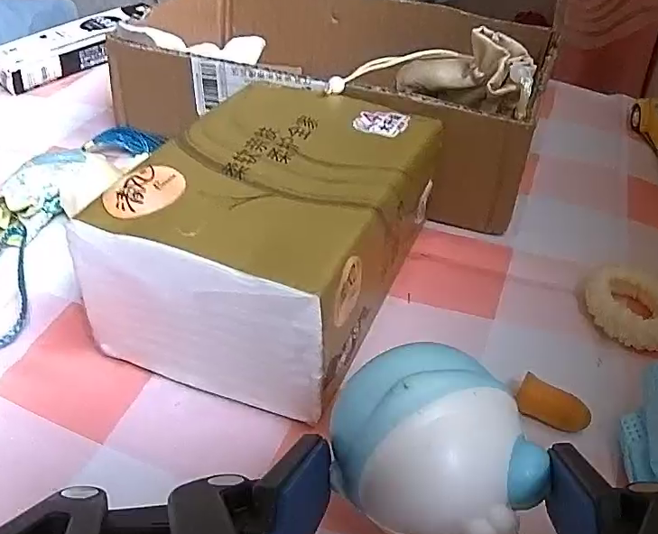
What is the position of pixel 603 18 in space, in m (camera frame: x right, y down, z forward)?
(0.349, -0.333, 0.790)

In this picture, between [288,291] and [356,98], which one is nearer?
[288,291]

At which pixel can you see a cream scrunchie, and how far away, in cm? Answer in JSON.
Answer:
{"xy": [634, 307], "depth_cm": 27.0}

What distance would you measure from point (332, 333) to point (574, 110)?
0.33m

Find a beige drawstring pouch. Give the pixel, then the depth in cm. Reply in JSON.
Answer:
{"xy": [464, 78], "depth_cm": 30.0}

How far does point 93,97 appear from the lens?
0.44 metres

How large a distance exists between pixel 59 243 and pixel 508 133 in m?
0.21

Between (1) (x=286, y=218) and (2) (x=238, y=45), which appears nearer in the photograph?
(1) (x=286, y=218)

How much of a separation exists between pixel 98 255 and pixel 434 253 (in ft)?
0.50

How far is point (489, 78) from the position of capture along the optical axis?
28.8cm

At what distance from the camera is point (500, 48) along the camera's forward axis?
11.07 inches

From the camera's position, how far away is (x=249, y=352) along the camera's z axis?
0.21 meters

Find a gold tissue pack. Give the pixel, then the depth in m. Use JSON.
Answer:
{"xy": [262, 222], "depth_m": 0.211}

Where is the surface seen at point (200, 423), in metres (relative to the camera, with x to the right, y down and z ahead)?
(-0.044, 0.052, 0.222)

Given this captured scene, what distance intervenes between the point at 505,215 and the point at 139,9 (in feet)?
1.28

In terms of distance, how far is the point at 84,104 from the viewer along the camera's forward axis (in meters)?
0.43

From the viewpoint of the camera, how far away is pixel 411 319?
0.27 meters

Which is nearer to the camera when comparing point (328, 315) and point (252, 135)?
point (328, 315)

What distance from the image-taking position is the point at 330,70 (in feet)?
1.42

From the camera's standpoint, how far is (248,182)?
0.23 metres
